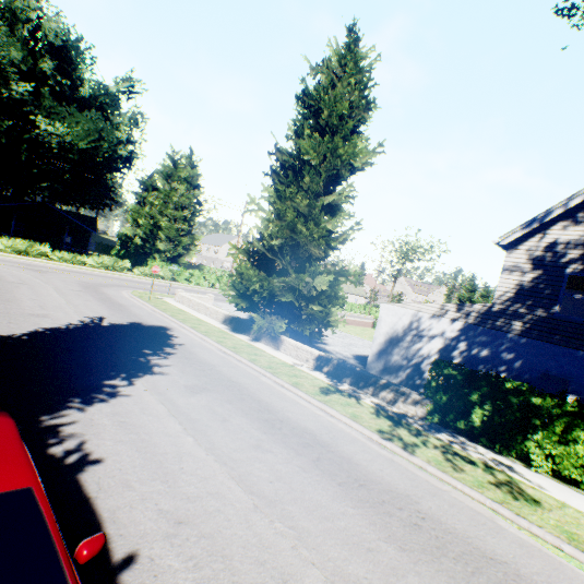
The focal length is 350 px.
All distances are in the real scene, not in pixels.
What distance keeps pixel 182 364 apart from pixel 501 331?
38.6 ft

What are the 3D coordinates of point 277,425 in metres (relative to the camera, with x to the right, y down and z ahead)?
(-0.34, 3.35, 8.66)

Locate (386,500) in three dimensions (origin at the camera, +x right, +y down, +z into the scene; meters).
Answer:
(1.80, 3.93, 6.32)

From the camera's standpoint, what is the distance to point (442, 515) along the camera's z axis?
6179 millimetres

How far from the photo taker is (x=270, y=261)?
1814 centimetres

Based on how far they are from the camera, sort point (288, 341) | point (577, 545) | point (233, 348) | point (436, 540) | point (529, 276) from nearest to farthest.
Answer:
point (436, 540) < point (577, 545) < point (529, 276) < point (233, 348) < point (288, 341)

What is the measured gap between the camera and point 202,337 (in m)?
16.4

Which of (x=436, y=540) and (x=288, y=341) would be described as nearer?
(x=436, y=540)

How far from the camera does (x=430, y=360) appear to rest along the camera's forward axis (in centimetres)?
1474

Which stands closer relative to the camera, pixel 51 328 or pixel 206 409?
pixel 206 409

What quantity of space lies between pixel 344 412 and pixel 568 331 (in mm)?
8237

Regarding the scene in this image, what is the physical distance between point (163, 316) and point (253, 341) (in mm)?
5712

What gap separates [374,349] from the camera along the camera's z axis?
16933 millimetres

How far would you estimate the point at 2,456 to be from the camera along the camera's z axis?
309 cm

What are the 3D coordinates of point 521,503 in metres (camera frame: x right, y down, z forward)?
(4.89, 4.52, 6.97)

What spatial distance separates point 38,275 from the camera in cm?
2428

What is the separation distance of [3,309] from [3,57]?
31.5 metres

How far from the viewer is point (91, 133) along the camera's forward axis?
32343 millimetres

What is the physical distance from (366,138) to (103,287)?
788 inches

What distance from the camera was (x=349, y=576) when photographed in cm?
441

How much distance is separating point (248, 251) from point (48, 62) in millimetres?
29462

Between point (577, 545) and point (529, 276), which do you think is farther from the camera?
point (529, 276)

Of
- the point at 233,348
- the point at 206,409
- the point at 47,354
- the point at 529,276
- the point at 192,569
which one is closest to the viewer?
the point at 192,569
